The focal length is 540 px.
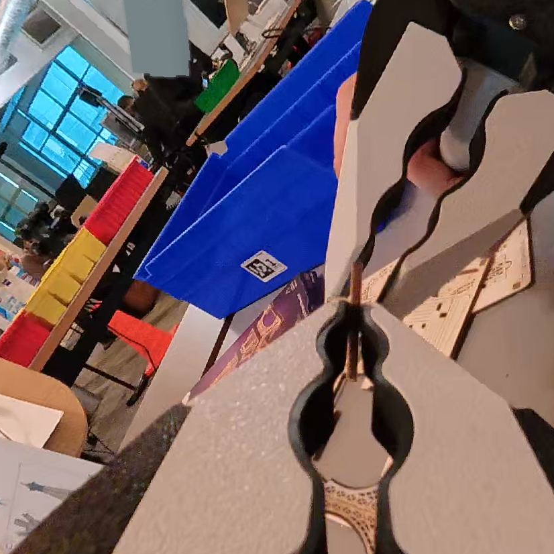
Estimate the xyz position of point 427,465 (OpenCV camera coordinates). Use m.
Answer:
(0.024, 0.030, 0.078)

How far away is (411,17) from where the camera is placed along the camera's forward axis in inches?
7.69

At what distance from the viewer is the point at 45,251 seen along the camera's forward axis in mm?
2545

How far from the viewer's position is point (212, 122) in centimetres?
365.1

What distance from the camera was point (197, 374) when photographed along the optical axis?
58.3cm

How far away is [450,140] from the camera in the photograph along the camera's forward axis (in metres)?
0.228

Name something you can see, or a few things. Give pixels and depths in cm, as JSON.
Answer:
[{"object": "cut-out wooden sheet", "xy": [467, 298], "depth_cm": 28.5}, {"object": "plate", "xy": [355, 341], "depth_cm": 13.0}]

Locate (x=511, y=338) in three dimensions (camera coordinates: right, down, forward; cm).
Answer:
(11.4, 3.0, 24.5)

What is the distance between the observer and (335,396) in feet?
1.077

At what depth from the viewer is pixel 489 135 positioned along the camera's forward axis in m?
0.180

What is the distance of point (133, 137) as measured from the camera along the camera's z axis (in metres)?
4.636
